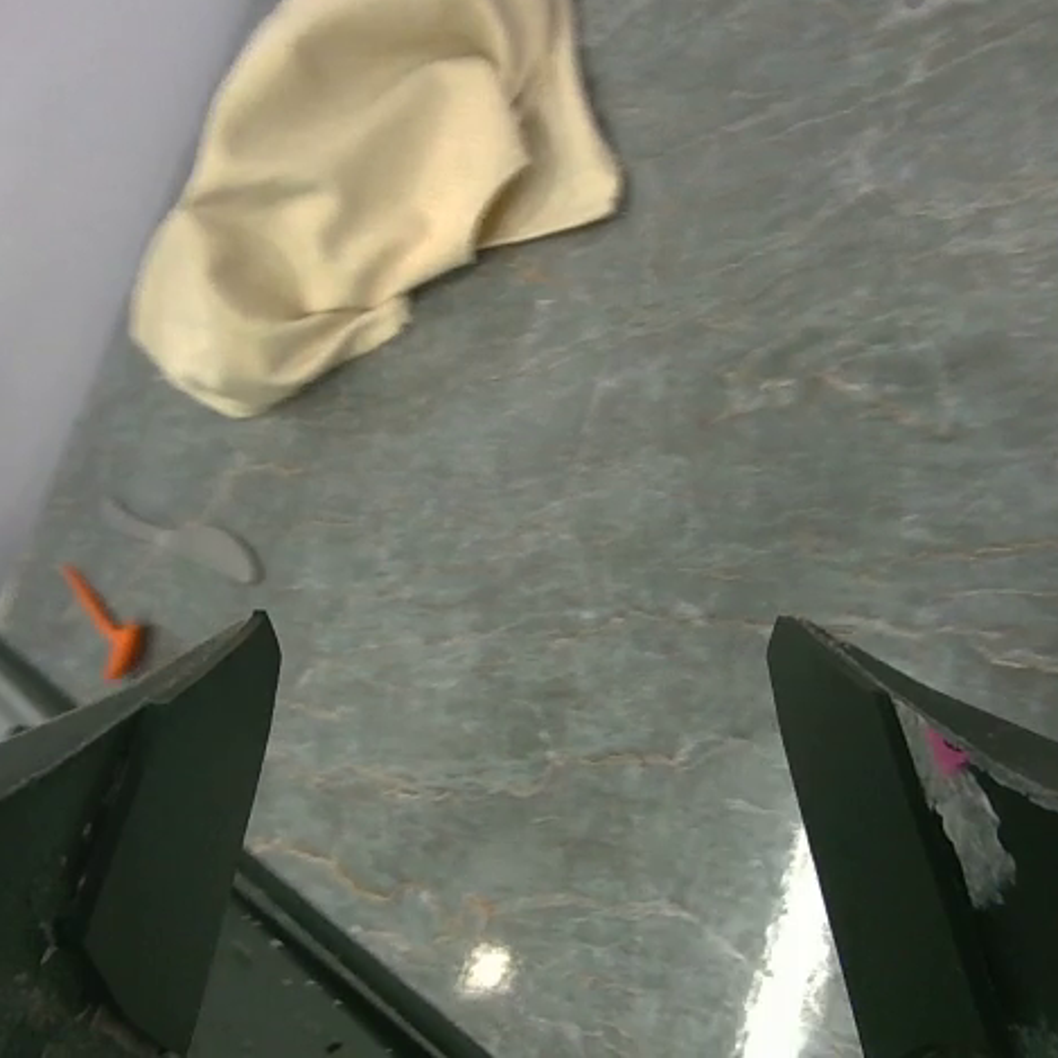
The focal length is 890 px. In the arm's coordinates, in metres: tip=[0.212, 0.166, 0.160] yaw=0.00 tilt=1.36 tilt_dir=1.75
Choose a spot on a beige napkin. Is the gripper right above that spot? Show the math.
Beige napkin: at (398, 127)
Spot straight below the gripper: (850, 755)
Gap right in the picture ≈ -0.157 m
Gap up in the picture ≈ 0.317 m
Picture right, in the arm's axes = (cos(yaw), sin(yaw)) = (cos(0.00), sin(0.00)) = (1.000, 0.000)
Picture up, in the arm's axes = (-sin(yaw), cos(yaw)) = (0.000, 1.000)
Move = gap right × picture right + gap up × picture up = -0.157 × (1.000, 0.000) + 0.317 × (0.000, 1.000) = (-0.157, 0.317) m
Target = tip + move = (0.212, 0.166) + (-0.157, 0.317) = (0.055, 0.483) m
Distance to move = √((-0.157)² + 0.317²) = 0.354 m
Lined up (within 0.02 m)? 0.354 ≥ 0.02, so no
